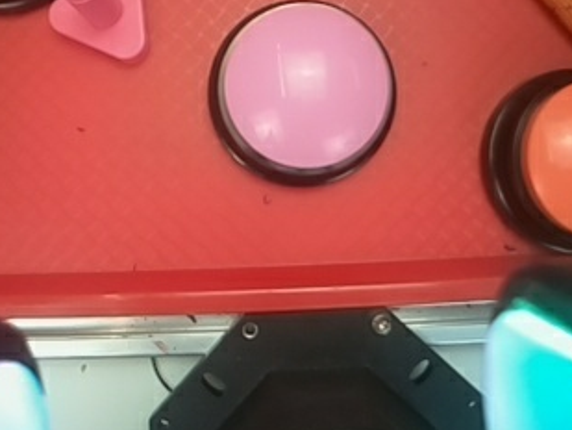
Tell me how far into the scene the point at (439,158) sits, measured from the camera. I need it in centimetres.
29.4
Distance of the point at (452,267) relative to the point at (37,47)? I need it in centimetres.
22.4
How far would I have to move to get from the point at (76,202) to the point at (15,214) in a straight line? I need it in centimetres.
3.0
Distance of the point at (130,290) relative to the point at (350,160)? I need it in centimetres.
11.5
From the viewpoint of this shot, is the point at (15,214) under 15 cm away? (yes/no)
no
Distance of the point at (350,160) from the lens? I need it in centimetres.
26.7
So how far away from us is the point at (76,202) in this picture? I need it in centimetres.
28.7
